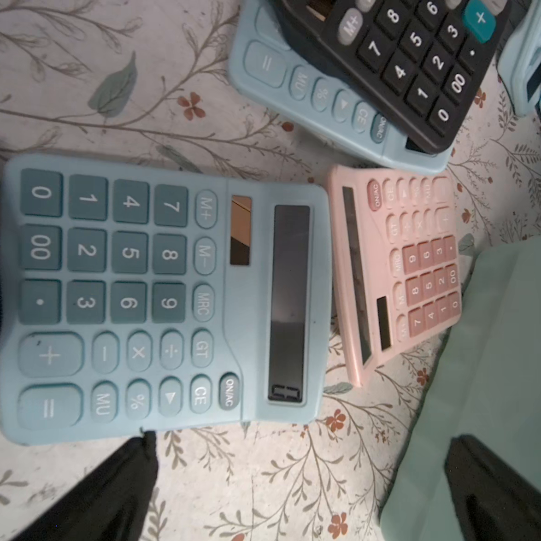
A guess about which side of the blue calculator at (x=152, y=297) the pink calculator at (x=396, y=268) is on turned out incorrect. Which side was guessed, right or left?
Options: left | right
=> left
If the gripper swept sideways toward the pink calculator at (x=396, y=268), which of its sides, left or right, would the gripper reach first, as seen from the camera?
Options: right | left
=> left
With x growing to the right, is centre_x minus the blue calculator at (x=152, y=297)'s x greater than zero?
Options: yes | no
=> yes
